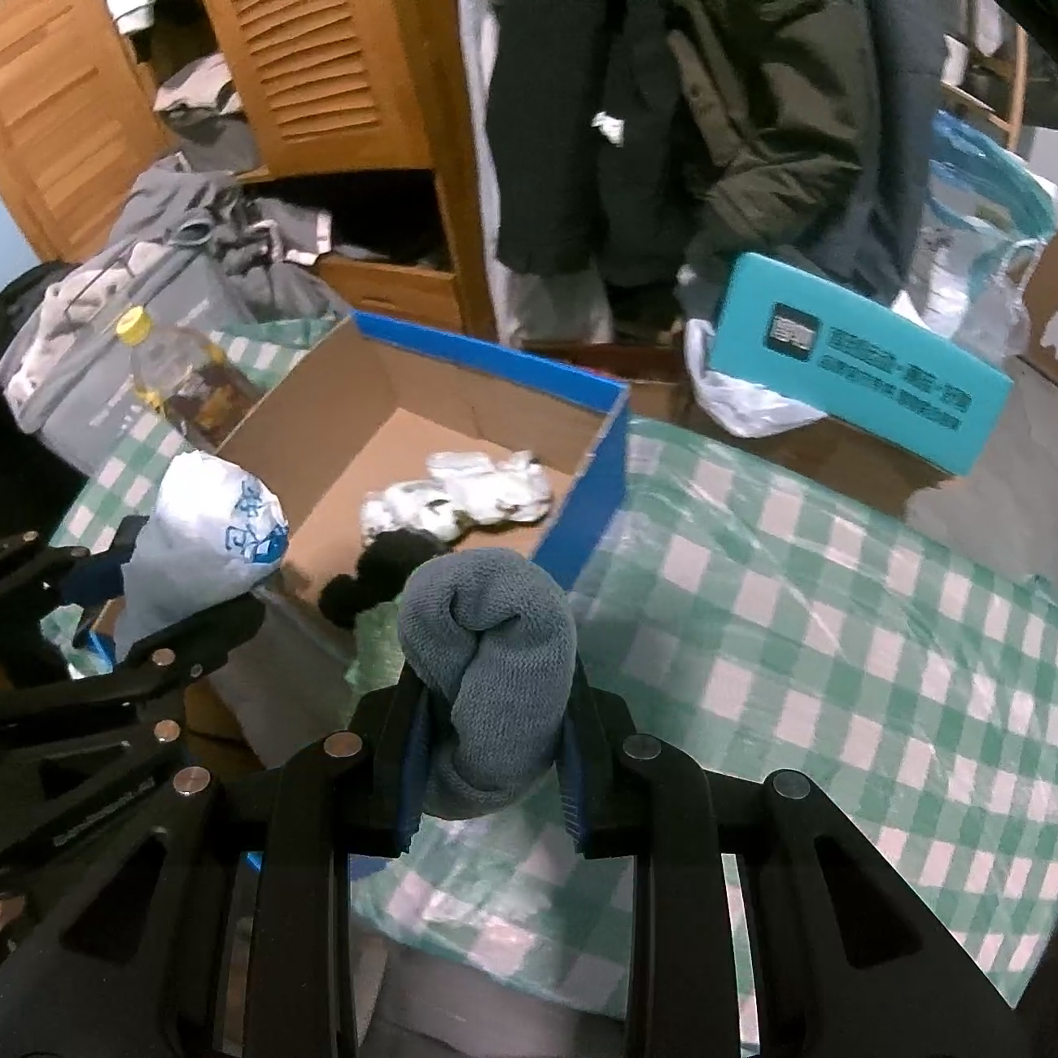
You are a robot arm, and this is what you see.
(1) The teal box at (857, 367) from the green checked tablecloth at (800, 652), distance?
A: 87.8 centimetres
B: 30.2 centimetres
C: 149.8 centimetres
D: 51.5 centimetres
Solution: B
(2) Jaw opening for the rolled grey sock at (491, 652)?
A: 1.5 centimetres
B: 3.0 centimetres
C: 0.7 centimetres
Solution: B
(3) What's the camera's distance to the rolled grey sock at (491, 652)?
A: 9.6 centimetres
B: 40.9 centimetres
C: 4.7 centimetres
D: 19.8 centimetres
Solution: A
(4) Nearer to camera: the teal box at (857, 367), or the green checked tablecloth at (800, 652)?
A: the teal box
B: the green checked tablecloth
Solution: B
(5) What depth does the camera see the bag at (206, 538) at?
A: 36.2 centimetres
B: 13.9 centimetres
C: 8.6 centimetres
D: 22.4 centimetres
Solution: B
